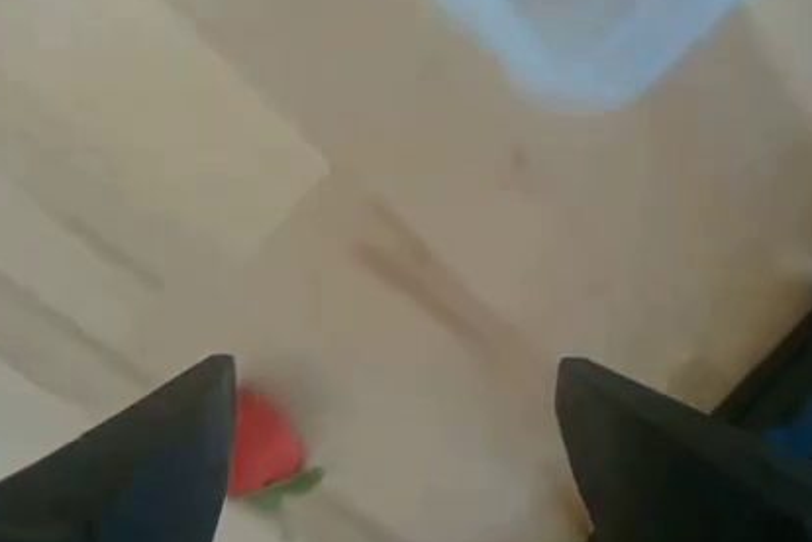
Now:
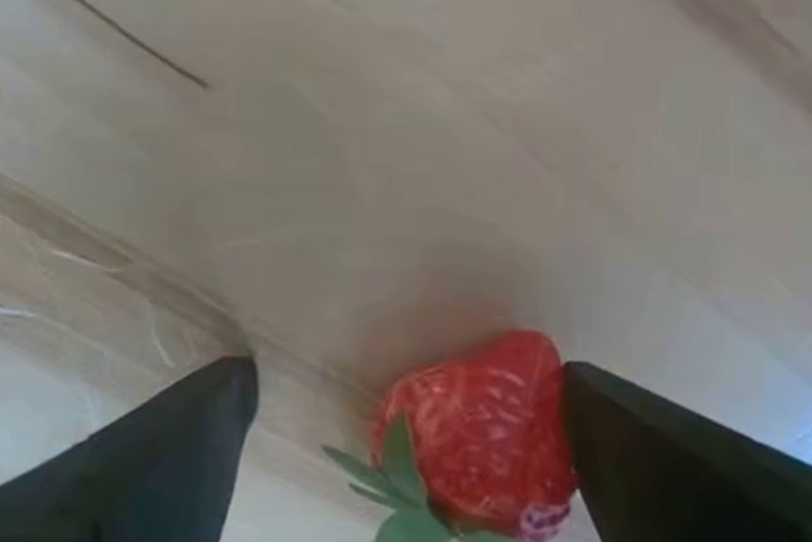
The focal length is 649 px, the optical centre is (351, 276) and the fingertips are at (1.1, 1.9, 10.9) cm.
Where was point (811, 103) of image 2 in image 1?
[442, 314]
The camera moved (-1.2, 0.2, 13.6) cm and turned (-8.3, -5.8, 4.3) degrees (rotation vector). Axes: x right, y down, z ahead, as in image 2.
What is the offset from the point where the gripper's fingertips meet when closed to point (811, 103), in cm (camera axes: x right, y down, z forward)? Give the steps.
Same point in image 1: (442, 314)
Lens distortion: small
With the camera's turn undone = (442, 314) rotated by (8.3, 5.8, -4.3) degrees = (510, 210)
Disparity in x = 510 − 811 = -301 px
Pixels from centre = 510 − 351 = 159 px
Depth = (focal length × move right − pixels from centre × move ahead) / disparity = (649 × (-1.2) − 159 × 13.6) / (-301) = (-778.8 − 2162.4) / (-301) = -2941.2 / (-301) = 9.8 cm
Right of the camera = (x − centre x) × depth / focal length = (811 − 351) × 9.8 / 649 = 6.9 cm
Down from the camera = (y − centre y) × depth / focal length = (103 − 276) × 9.8 / 649 = -2.6 cm
From the fingertips = (right, down, depth) − fingertips = (6.9, -2.6, 9.8) − (1.1, 1.9, 10.9) = (5.8, -4.5, -1.1) cm
Between the fingers? no
